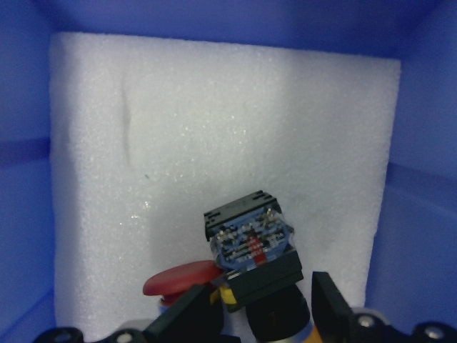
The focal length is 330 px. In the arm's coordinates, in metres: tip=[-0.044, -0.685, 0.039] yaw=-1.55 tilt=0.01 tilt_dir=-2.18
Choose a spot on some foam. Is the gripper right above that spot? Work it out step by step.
Foam: at (170, 128)
Going straight down, the gripper lands at: (256, 291)
Gap right in the picture ≈ -0.043 m
Gap up in the picture ≈ 0.080 m
Picture right, in the arm's axes = (cos(yaw), sin(yaw)) = (cos(-1.55), sin(-1.55)) = (0.021, -1.000)
Picture up, in the arm's axes = (-sin(yaw), cos(yaw)) = (1.000, 0.021)
Move = gap right × picture right + gap up × picture up = -0.043 × (0.021, -1.000) + 0.080 × (1.000, 0.021) = (0.079, 0.045) m
New position = tip + move = (-0.044, -0.685) + (0.079, 0.045) = (0.035, -0.640) m
Length of the move = √(0.079² + 0.045²) = 0.091 m
Lined up (within 0.02 m)? 0.091 ≥ 0.02, so no
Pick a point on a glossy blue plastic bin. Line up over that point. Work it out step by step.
Glossy blue plastic bin: at (413, 279)
Going straight down, the gripper lands at: (256, 291)
Gap right in the picture ≈ 0.080 m
Gap up in the picture ≈ 0.001 m
Picture right, in the arm's axes = (cos(yaw), sin(yaw)) = (cos(-1.55), sin(-1.55)) = (0.021, -1.000)
Picture up, in the arm's axes = (-sin(yaw), cos(yaw)) = (1.000, 0.021)
Move = gap right × picture right + gap up × picture up = 0.080 × (0.021, -1.000) + 0.001 × (1.000, 0.021) = (0.003, -0.080) m
New position = tip + move = (-0.044, -0.685) + (0.003, -0.080) = (-0.041, -0.765) m
Length of the move = √(0.003² + (-0.080)²) = 0.080 m
Lined up before the move (within 0.02 m)? 0.080 ≥ 0.02, so no
